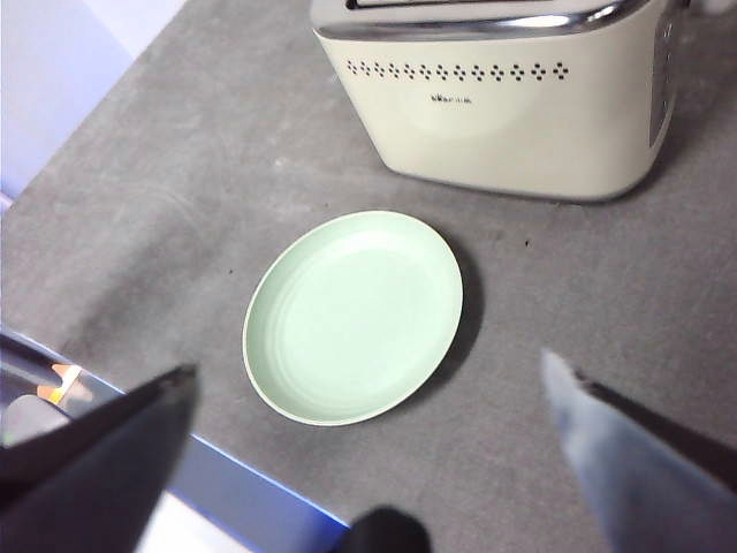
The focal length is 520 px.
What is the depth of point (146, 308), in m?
0.558
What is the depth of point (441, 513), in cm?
34.9
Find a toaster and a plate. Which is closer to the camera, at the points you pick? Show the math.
Toaster: pixel (523, 97), depth ≈ 34.2 cm
Plate: pixel (354, 311), depth ≈ 45.0 cm
Comparison: 34.2 < 45.0
Answer: toaster
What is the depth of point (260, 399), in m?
0.447
